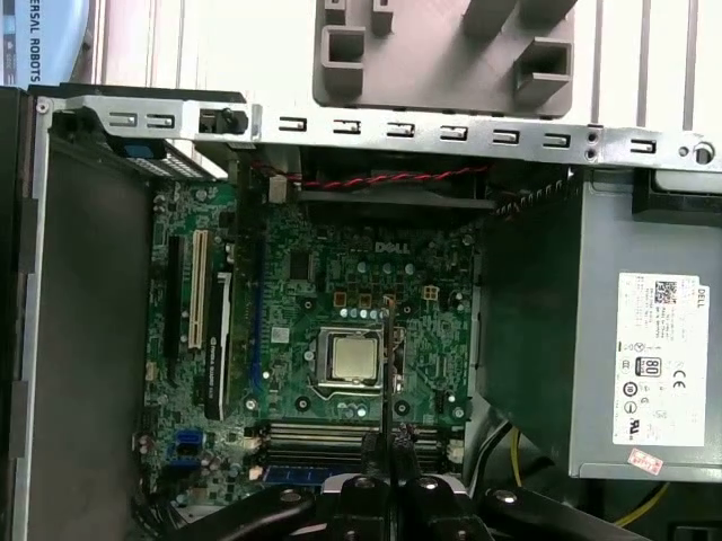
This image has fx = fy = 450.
The range from the camera to the ram at column 339, row 433 is 33.7 cm.
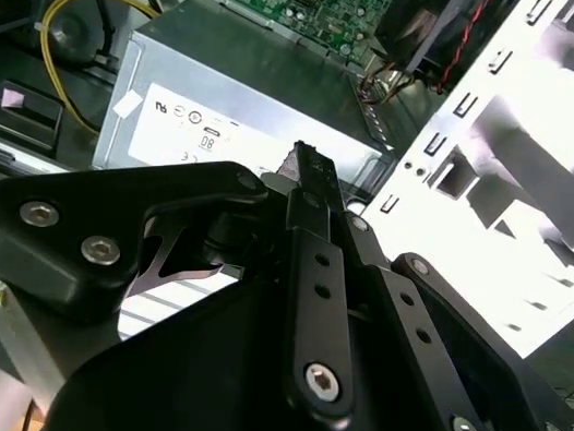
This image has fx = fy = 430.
The range from the camera to the power-supply box at column 244, row 81 is 20.5 cm.
